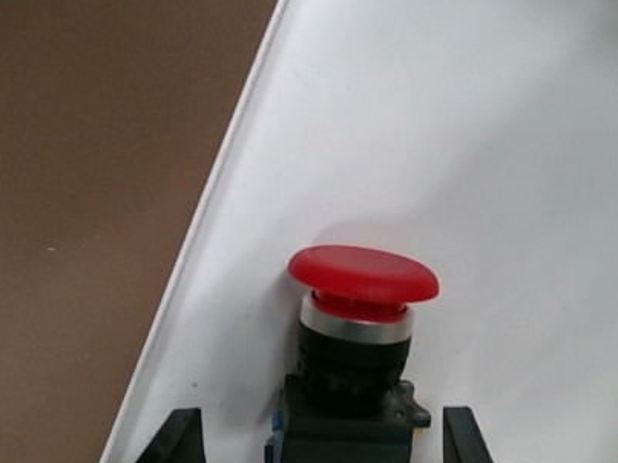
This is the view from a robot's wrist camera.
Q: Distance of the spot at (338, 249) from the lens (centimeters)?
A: roughly 16 centimeters
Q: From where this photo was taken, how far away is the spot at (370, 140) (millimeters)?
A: roughly 167 millimeters
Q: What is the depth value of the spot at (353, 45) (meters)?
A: roughly 0.16 meters
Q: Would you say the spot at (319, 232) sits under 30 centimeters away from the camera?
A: yes
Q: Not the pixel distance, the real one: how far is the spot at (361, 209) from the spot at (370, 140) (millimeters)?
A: roughly 20 millimeters
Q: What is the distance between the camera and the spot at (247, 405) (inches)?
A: roughly 7 inches
